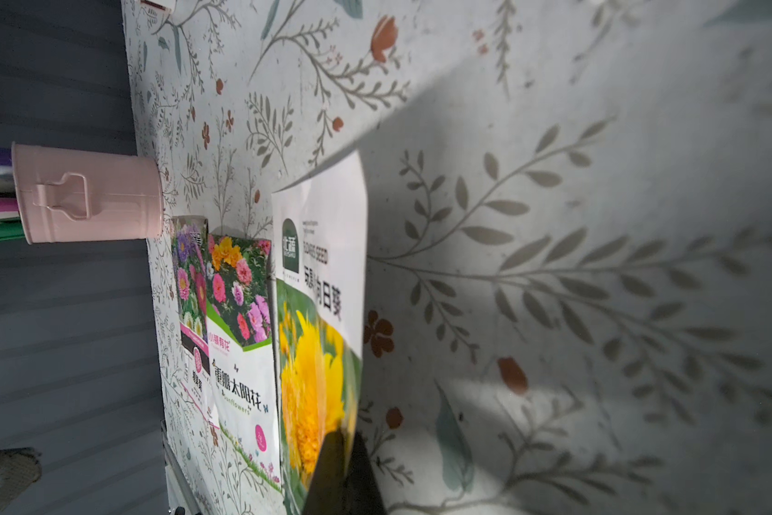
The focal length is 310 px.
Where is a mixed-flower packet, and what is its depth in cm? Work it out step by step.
Position in the image: (238, 314)
Opposite edges: (236, 238), (247, 462)
Size in the image = sqrt((247 - 236)^2 + (462 - 238)^2) = 224 px
Actual size ≈ 15.3 cm
Distance from the camera = focal length * actual size / size in the image = 310 * 15.3 / 224 = 21.2 cm
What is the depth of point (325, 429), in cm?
11.0
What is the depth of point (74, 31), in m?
0.423
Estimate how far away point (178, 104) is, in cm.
27.3
